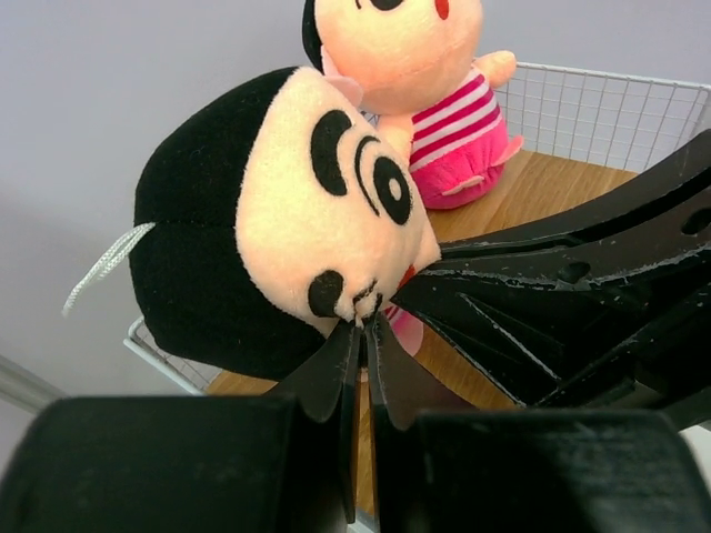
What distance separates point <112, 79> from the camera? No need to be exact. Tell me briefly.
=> The camera sees point <112, 79> at a depth of 15 inches.
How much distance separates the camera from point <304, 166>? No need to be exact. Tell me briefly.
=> The picture puts point <304, 166> at a depth of 5 inches.
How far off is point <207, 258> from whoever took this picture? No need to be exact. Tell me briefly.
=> The distance from the camera to point <207, 258> is 5 inches.
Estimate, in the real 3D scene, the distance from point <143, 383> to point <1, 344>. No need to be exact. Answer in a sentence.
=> A straight line from point <143, 383> to point <1, 344> would be 8 inches long.
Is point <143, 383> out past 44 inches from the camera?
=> No
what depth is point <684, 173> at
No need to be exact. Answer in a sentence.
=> Relative to the camera, point <684, 173> sits at a depth of 5 inches.
